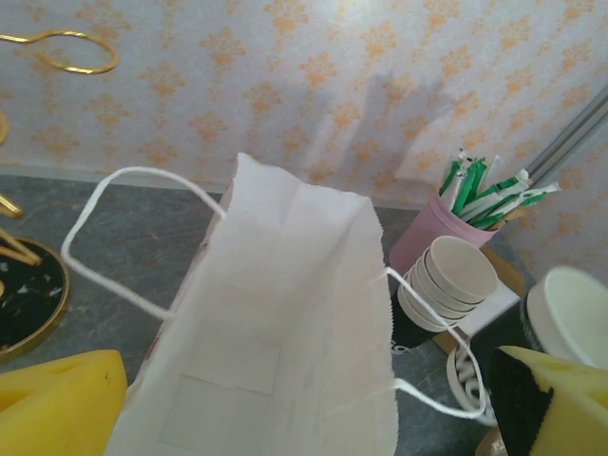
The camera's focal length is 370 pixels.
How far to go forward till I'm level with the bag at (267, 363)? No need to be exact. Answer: roughly 27 cm
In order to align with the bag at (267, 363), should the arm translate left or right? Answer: left
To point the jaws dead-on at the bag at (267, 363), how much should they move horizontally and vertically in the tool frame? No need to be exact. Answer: 4 cm to the left, 28 cm down
